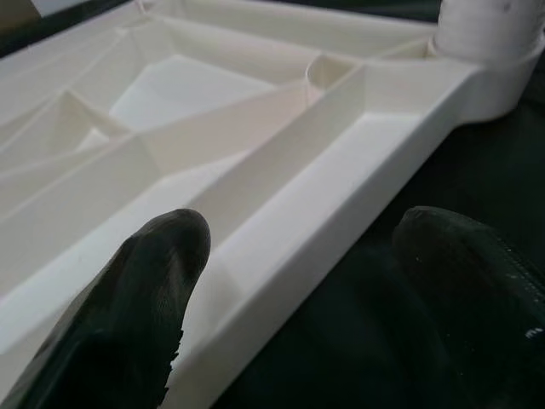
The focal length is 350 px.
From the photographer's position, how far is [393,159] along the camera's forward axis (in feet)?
0.49

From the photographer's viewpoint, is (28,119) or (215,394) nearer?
(215,394)

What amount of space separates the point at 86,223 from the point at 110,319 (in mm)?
140

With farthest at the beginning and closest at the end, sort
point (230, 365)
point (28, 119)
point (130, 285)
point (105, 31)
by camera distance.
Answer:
point (105, 31), point (28, 119), point (230, 365), point (130, 285)

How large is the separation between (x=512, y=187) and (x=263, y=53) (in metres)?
0.18

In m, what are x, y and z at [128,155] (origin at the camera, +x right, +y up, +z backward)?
(-0.079, 0.026, -0.184)

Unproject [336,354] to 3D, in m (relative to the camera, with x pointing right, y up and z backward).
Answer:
(0.022, -0.056, -0.128)

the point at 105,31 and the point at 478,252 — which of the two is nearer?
the point at 478,252

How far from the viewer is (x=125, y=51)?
290 millimetres

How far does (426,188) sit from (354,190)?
67mm

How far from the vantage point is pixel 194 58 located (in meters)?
0.30

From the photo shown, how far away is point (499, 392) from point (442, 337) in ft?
0.05

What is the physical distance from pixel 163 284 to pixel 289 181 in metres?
0.12

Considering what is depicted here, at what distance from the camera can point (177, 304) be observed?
3.17 inches

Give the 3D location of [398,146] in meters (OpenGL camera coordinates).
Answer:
(0.053, 0.025, -0.148)

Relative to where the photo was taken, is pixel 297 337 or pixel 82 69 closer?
pixel 297 337

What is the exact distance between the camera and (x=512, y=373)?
2.46 inches

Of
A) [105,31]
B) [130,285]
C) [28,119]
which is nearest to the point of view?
[130,285]

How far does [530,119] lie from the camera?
201mm

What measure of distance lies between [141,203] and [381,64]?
0.497 ft

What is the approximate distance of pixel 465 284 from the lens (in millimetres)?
74

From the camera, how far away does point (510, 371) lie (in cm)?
6.3

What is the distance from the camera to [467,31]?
165 millimetres
